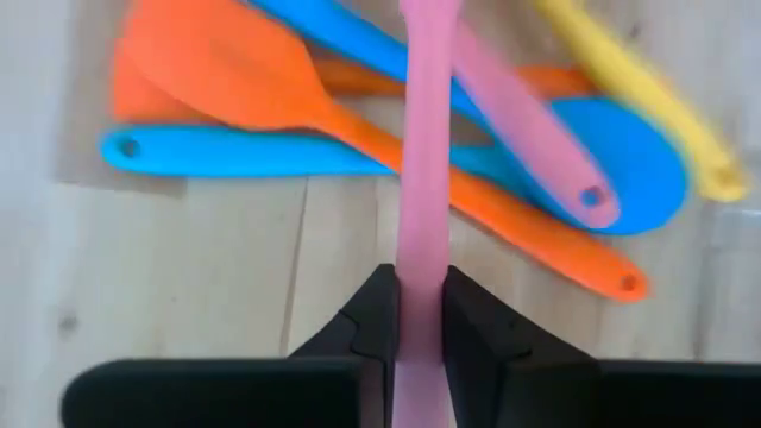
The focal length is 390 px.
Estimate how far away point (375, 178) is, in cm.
14.6
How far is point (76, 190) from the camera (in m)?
0.14
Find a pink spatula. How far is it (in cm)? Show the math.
Pixel: (425, 143)
Edge pixels: (399, 213), (447, 214)
Size in the image = √((447 - 399)² + (214 - 213)²) = 48 px
Physical size ≈ 1.2 cm
Distance from the camera = focal length · physical size / size in the image = 390 · 1.2 / 48 = 9.8 cm
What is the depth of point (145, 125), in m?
0.13
